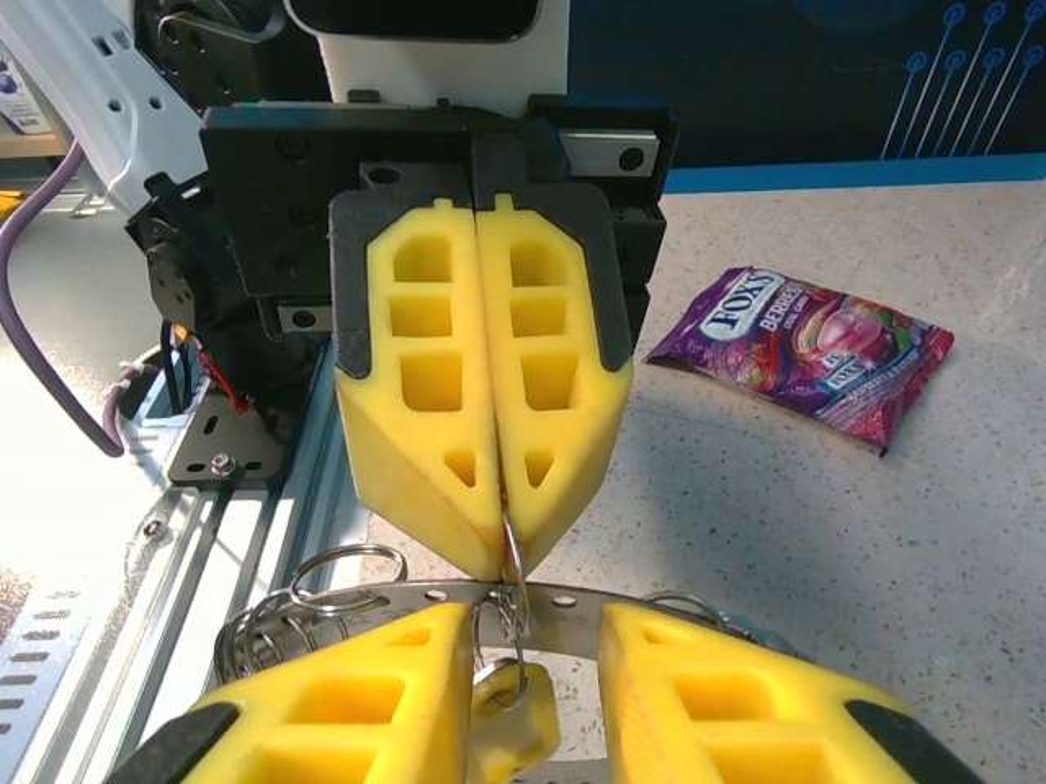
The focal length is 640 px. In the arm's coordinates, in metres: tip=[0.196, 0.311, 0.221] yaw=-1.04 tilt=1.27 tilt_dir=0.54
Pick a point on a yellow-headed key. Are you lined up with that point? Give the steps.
Yellow-headed key: at (507, 732)
Where the gripper would land if lowered straight down: (536, 702)
Offset right in the image ≈ -0.004 m
Offset up in the image ≈ -0.003 m
Image right, in the arm's axes = (cos(yaw), sin(yaw)) = (cos(-1.04), sin(-1.04)) = (0.506, -0.862)
Image up, in the arm's axes = (-sin(yaw), cos(yaw)) = (0.862, 0.506)
Move = offset right * image right + offset up * image up = -0.004 * (0.506, -0.862) + (-0.003) * (0.862, 0.506) = (-0.005, 0.002) m
Goal = tip + move = (0.196, 0.311) + (-0.005, 0.002) = (0.191, 0.313) m
Length of the move = sqrt((-0.005)^2 + 0.002^2) = 0.005 m
Lined up (within 0.02 m)? 0.005 < 0.02, so yes
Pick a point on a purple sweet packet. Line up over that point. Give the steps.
Purple sweet packet: at (801, 351)
Where the gripper would land if lowered straight down: (536, 702)
Offset right in the image ≈ 0.171 m
Offset up in the image ≈ 0.272 m
Image right, in the arm's axes = (cos(yaw), sin(yaw)) = (cos(-1.04), sin(-1.04)) = (0.506, -0.862)
Image up, in the arm's axes = (-sin(yaw), cos(yaw)) = (0.862, 0.506)
Move = offset right * image right + offset up * image up = 0.171 * (0.506, -0.862) + 0.272 * (0.862, 0.506) = (0.321, -0.010) m
Goal = tip + move = (0.196, 0.311) + (0.321, -0.010) = (0.517, 0.301) m
Length of the move = sqrt(0.321^2 + (-0.010)^2) = 0.321 m
Lined up before the move (within 0.02 m)? 0.321 >= 0.02, so no
